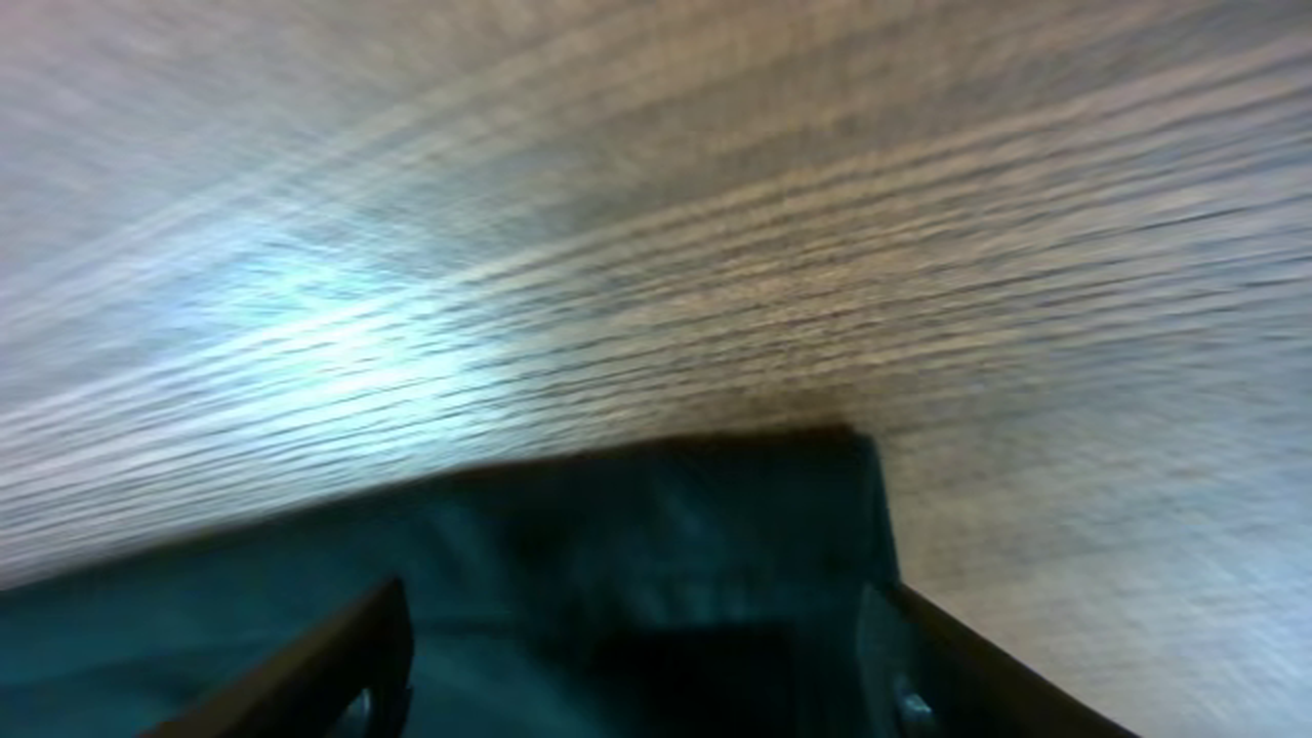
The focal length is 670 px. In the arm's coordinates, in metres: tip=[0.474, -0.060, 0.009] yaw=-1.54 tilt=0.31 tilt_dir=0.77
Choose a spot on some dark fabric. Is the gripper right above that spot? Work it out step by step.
Dark fabric: pixel (566, 556)
Where the gripper would land: (670, 554)
Gap right in the picture ~ -0.019 m
Gap up in the picture ~ -0.002 m
Picture right, in the arm's axes = (cos(yaw), sin(yaw)) = (cos(-1.54), sin(-1.54)) = (0.031, -1.000)
Picture up, in the arm's axes = (-sin(yaw), cos(yaw)) = (1.000, 0.031)
Move = gap right * picture right + gap up * picture up = -0.019 * (0.031, -1.000) + (-0.002) * (1.000, 0.031) = (-0.003, 0.019) m
Target = tip + move = (0.474, -0.060) + (-0.003, 0.019) = (0.471, -0.041) m
Length of the move = sqrt((-0.003)**2 + 0.019**2) = 0.019 m
Lined up (within 0.02 m)? 0.019 < 0.02, so yes
